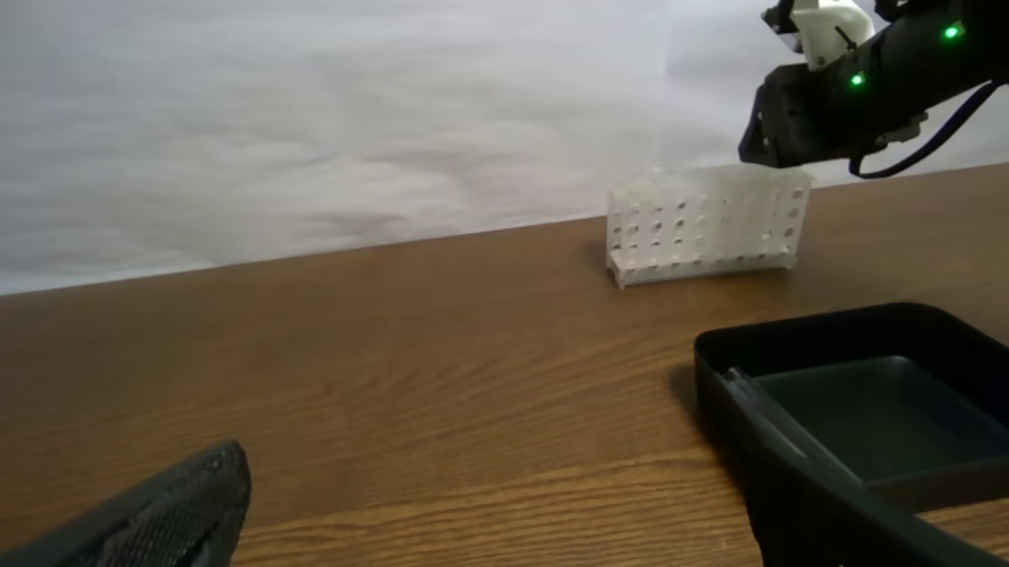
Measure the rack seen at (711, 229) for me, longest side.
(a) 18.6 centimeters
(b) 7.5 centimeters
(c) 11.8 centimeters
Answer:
a
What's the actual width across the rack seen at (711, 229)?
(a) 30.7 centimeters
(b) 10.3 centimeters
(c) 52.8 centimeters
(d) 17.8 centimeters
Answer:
b
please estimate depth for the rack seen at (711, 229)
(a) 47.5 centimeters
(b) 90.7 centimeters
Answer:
a
